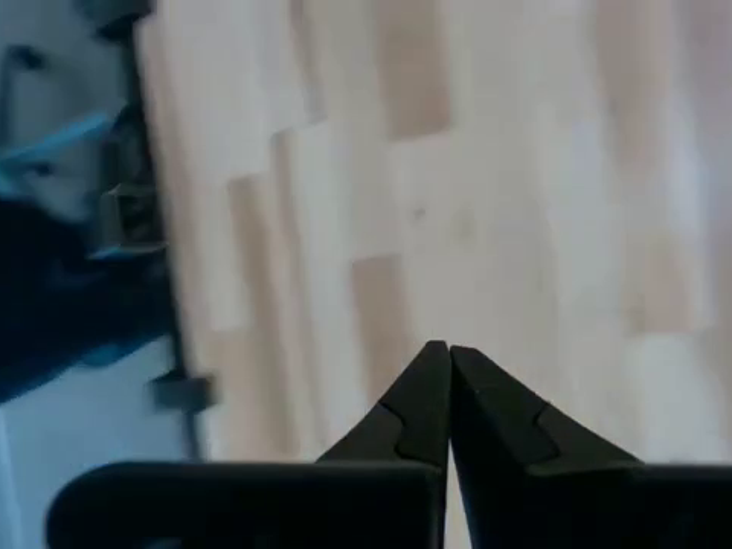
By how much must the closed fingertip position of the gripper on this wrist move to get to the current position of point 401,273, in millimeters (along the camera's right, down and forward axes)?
(7, -19, 228)

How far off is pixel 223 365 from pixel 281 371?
0.050m

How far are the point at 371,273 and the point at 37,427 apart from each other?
1720mm

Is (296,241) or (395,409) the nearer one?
(395,409)

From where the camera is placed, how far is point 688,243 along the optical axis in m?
0.276

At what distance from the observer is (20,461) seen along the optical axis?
166.4cm

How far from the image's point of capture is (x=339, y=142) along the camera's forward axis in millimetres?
345

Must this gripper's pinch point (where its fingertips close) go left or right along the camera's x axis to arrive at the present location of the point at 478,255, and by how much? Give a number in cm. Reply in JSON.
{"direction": "right", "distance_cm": 5.5}

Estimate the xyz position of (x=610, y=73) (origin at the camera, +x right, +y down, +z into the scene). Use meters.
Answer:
(0.147, -0.120, 0.285)

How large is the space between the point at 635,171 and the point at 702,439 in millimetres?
166

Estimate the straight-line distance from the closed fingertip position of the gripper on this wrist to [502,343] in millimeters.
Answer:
222

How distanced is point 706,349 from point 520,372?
11.0cm

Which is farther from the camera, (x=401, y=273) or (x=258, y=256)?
(x=258, y=256)

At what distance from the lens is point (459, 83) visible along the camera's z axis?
31.5 centimetres

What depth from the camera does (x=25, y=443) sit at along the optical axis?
165.1 cm

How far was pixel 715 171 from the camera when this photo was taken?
10.60 inches

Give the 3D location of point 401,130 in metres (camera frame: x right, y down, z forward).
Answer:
(0.025, -0.096, 0.329)

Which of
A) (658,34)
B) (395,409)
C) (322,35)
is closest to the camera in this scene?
(395,409)

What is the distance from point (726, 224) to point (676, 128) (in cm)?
6.3

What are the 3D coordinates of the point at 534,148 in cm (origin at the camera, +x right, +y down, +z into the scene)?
(10.6, -7.9, 30.2)

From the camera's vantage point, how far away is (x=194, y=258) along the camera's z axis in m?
0.390

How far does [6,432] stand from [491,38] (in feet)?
6.444

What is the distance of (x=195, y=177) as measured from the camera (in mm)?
385

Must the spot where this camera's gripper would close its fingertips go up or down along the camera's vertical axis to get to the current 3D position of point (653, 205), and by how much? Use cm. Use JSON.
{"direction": "up", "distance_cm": 6.0}

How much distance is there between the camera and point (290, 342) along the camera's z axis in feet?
1.207

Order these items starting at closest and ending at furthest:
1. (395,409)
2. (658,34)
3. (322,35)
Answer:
(395,409) → (658,34) → (322,35)

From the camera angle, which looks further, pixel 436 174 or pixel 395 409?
pixel 436 174
